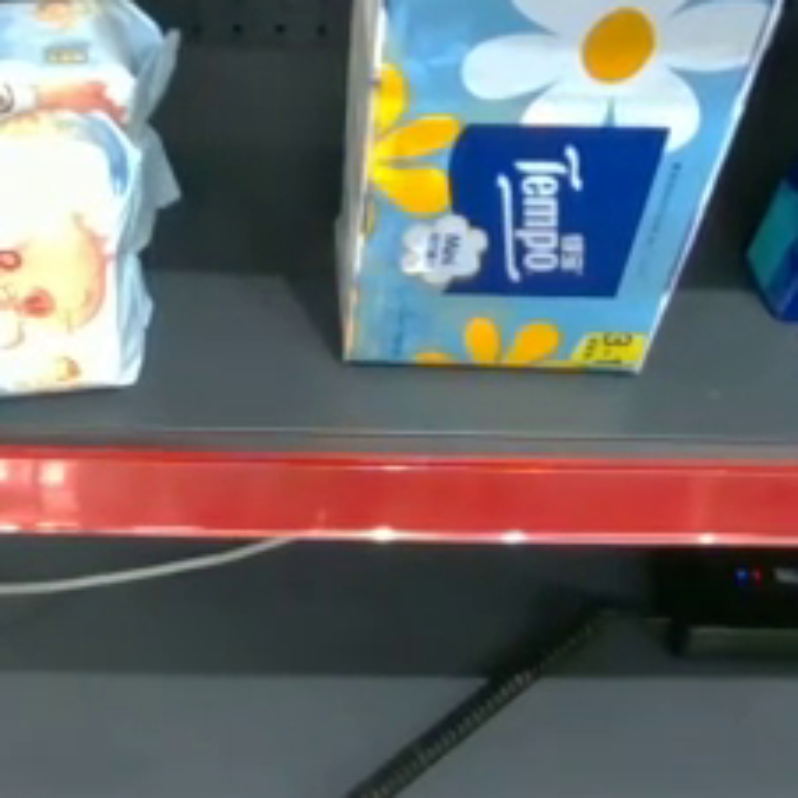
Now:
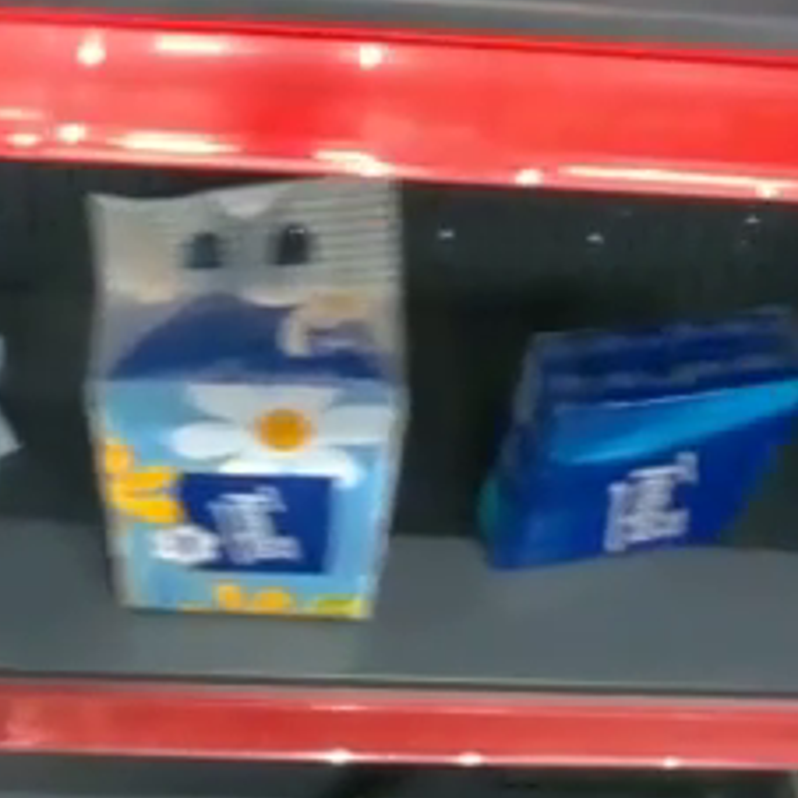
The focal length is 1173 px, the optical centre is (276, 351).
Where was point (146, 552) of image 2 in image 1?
[390, 265]
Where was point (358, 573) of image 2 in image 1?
[651, 296]
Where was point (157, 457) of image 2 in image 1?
[441, 96]
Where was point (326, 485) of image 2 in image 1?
[650, 143]
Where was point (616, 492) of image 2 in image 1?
out of view
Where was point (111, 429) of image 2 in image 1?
[389, 47]
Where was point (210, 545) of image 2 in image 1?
[475, 251]
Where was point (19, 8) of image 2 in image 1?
out of view
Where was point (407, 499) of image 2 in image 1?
hidden
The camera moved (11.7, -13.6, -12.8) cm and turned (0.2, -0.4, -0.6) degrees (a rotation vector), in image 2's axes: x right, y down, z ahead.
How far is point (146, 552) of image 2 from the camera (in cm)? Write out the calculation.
Match in image 1: (390, 265)
Lens distortion: small
With the camera's turn undone = (390, 265) rotated by (-0.2, 0.4, 0.6) degrees = (399, 270)
Parallax in y = 270 − 552 = -282 px
Pixels from centre = 270 − 351 = -81 px
Depth = (focal length × move down − pixels from centre × move ahead) ÷ parallax = (1173 × (-13.6) − (-81) × (-12.8)) ÷ (-282) = (-15952.8 − 1036.8) ÷ (-282) = -16989.6 ÷ (-282) = 60.2 cm
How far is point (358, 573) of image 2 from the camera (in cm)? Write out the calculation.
Match in image 1: (651, 296)
Lens distortion: small
With the camera's turn undone = (651, 296) rotated by (-0.2, 0.4, 0.6) degrees = (661, 304)
Parallax in x = 661 − 358 = 303 px
Pixels from centre = 661 − 276 = 385 px
Depth = (focal length × move right − pixels from centre × move ahead) ÷ parallax = (1173 × 11.7 − 385 × (-12.8)) ÷ 303 = (13724.1 − (-4928)) ÷ 303 = 18652.1 ÷ 303 = 61.6 cm
